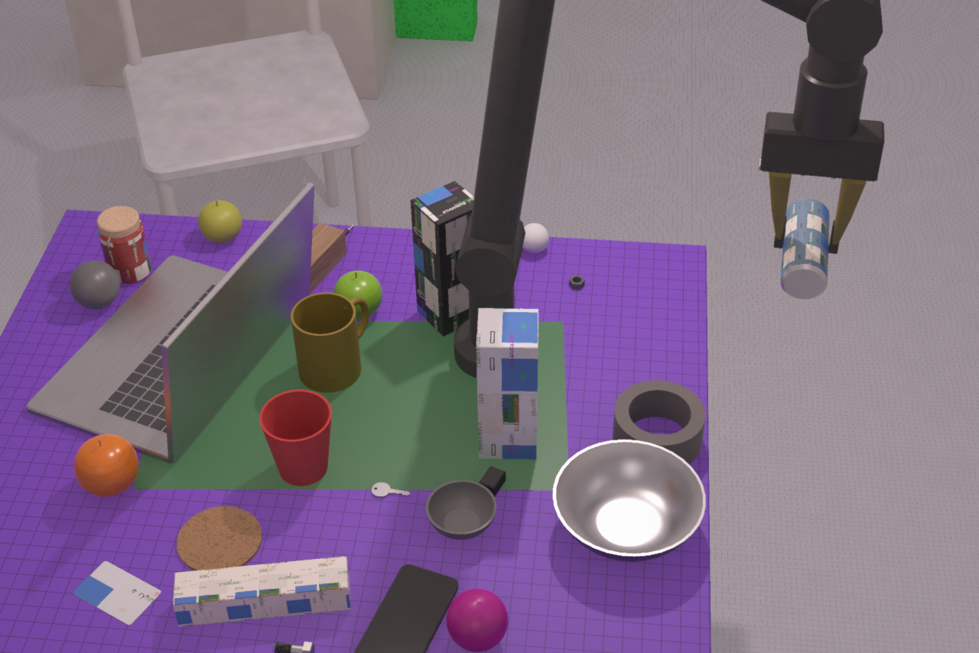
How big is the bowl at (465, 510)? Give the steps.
True span ~ 8.1 cm
Edge pixels: (426, 510), (496, 510)
Span in pixels = 496 - 426 = 70 px
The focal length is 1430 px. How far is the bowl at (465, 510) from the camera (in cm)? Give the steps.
Distance from the camera = focal length * true span / span in pixels = 1430 * 8.1 / 70 = 165.5 cm
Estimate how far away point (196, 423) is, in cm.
176.3
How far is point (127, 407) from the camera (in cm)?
180.9
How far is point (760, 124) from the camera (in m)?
3.579
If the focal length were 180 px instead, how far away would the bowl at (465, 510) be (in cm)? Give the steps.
Distance from the camera = focal length * true span / span in pixels = 180 * 8.1 / 70 = 20.8 cm
